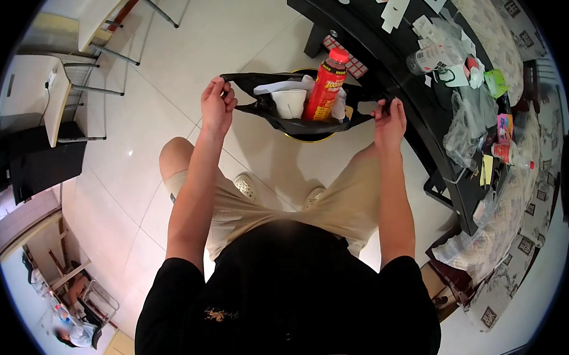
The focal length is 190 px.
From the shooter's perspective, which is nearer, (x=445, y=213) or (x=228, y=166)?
(x=228, y=166)

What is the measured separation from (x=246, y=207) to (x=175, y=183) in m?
0.211

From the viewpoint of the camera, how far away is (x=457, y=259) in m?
0.732

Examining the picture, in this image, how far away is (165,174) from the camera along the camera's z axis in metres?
0.453

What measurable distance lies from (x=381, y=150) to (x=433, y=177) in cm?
72.6

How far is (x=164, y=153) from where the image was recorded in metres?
0.456

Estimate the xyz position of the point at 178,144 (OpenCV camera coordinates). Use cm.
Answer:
(-29.2, -9.4, 47.0)

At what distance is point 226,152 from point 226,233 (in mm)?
486

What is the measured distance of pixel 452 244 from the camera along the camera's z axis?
810 mm

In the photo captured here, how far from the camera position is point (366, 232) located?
0.492 m

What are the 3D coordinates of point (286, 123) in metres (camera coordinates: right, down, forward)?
(0.004, -0.141, 0.488)

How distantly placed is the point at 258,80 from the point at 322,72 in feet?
0.504

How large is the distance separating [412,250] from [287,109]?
463mm

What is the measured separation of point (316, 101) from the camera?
43.0 centimetres

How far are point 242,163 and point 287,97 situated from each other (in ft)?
1.634

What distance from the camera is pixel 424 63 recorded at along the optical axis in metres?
0.306

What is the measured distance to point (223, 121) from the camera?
14.82 inches

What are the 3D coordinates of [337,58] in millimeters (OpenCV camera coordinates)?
(110, -246, 329)

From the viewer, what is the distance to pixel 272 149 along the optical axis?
33.85 inches
